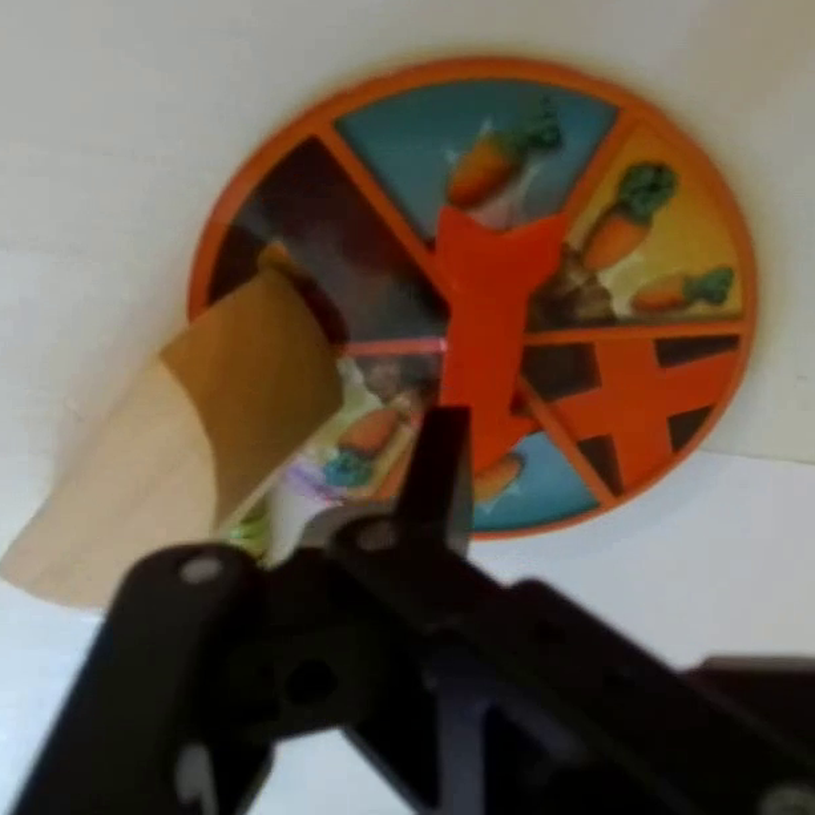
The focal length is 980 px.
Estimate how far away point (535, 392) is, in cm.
17.9
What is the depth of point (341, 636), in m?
0.11
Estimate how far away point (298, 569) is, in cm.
11.7
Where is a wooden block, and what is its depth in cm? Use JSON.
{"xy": [259, 390], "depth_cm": 15.1}
